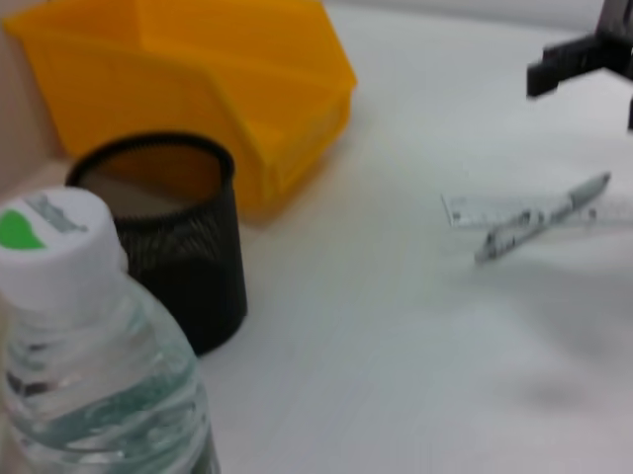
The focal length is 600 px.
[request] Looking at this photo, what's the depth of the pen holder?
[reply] It's about 0.296 m away.
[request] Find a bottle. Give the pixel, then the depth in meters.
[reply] (89, 375), 0.176 m
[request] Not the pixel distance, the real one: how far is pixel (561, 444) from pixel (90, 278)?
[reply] Around 0.238 m.
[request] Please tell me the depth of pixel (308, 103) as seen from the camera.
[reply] 0.491 m.
